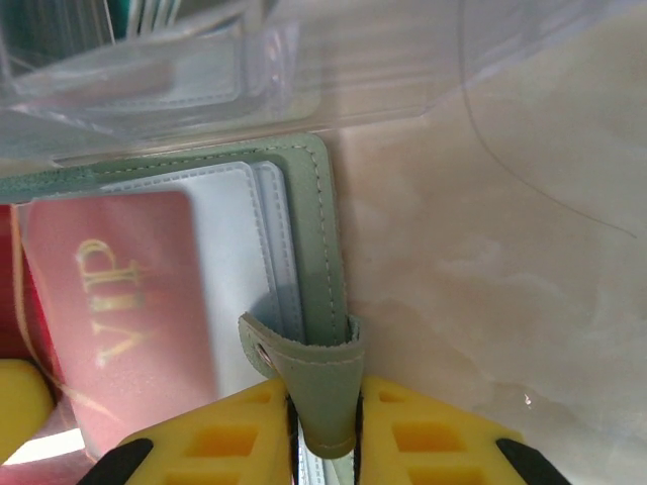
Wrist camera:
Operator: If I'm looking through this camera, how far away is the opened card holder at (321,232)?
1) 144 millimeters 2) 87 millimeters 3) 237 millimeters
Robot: 2
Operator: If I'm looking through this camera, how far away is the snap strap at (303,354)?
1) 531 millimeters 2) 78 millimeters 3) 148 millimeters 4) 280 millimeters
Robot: 2
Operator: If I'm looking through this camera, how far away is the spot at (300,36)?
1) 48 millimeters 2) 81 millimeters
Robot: 2
